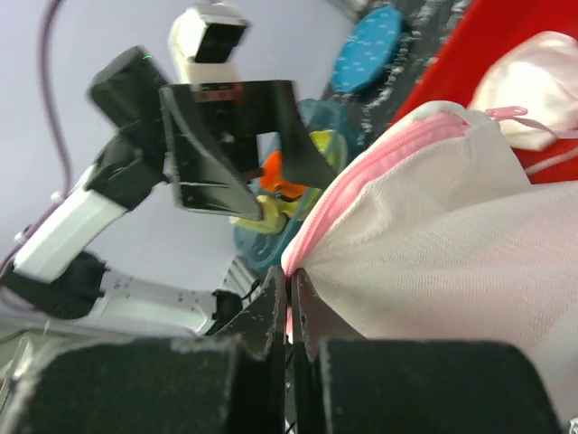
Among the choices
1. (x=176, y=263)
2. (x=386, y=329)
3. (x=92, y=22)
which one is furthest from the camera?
(x=176, y=263)

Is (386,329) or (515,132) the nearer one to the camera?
(386,329)

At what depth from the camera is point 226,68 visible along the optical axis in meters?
0.32

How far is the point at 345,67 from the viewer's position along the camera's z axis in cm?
81.1

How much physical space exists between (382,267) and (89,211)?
37.6 cm

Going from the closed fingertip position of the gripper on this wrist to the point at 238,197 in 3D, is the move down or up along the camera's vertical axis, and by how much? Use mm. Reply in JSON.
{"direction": "up", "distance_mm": 37}

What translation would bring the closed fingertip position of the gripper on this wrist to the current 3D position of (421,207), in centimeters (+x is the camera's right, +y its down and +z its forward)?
(6.0, -2.5, 1.0)

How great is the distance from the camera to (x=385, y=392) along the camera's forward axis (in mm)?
31

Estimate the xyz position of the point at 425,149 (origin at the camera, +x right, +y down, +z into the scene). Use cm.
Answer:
(6.1, -3.3, 16.1)

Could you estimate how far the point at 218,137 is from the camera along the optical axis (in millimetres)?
326

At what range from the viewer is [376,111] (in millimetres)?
690

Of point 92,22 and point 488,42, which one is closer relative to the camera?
point 488,42

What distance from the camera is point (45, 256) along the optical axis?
1.470ft

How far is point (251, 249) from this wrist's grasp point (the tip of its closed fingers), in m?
0.64

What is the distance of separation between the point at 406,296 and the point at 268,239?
2.380 ft

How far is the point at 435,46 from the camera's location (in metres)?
0.61

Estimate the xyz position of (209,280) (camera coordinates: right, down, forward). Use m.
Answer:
(-0.232, 0.168, 0.992)

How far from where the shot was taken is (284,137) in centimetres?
35.3

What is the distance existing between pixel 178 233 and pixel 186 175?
66.1 centimetres

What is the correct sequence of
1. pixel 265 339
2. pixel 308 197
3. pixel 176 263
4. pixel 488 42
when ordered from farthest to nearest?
1. pixel 176 263
2. pixel 308 197
3. pixel 488 42
4. pixel 265 339

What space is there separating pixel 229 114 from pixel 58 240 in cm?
28.5

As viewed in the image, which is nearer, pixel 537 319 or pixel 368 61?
pixel 537 319

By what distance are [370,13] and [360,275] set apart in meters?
0.88

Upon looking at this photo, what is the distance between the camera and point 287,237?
2.149ft

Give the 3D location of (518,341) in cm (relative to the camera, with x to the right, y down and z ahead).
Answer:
(9.5, 5.1, 14.7)

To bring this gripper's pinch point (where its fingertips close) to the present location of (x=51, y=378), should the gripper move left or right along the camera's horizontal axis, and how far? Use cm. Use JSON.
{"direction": "left", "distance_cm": 2.0}

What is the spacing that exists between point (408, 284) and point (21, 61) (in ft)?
2.80
